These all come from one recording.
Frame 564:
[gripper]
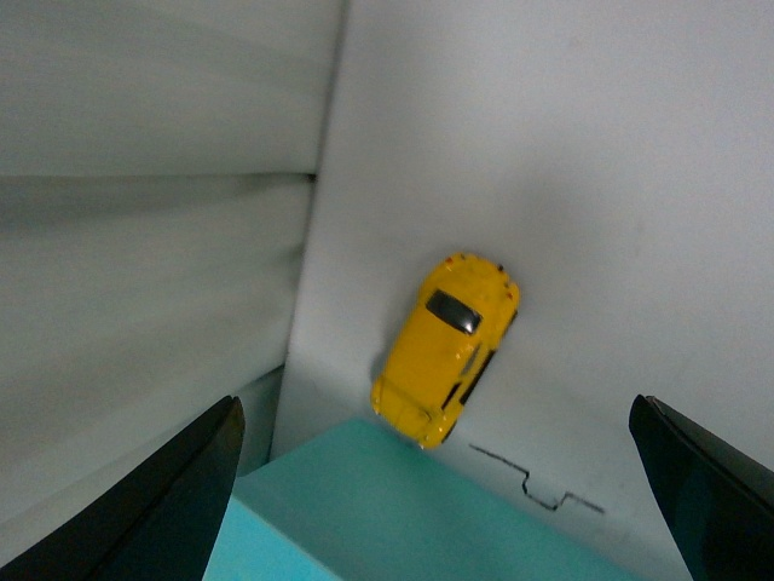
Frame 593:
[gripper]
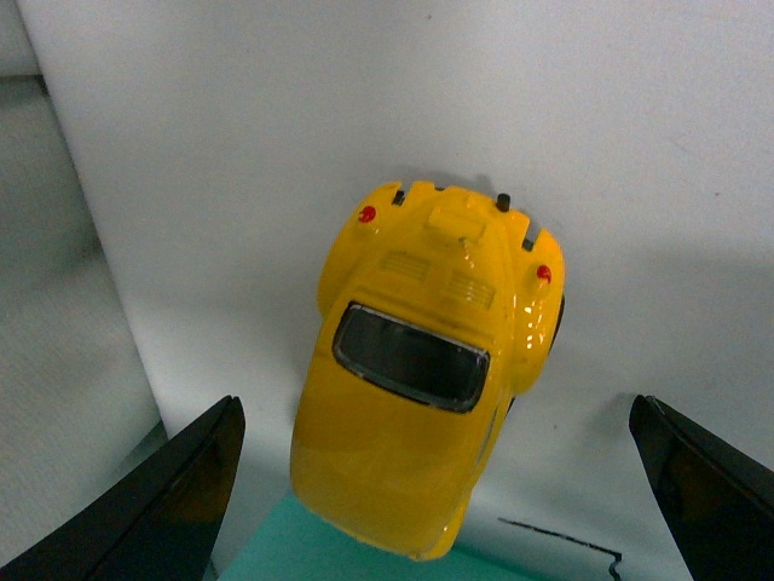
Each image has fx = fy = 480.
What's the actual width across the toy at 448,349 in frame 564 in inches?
1.7

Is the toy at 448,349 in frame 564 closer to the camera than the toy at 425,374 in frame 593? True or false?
False.

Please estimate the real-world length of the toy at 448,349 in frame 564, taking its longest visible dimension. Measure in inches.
3.7

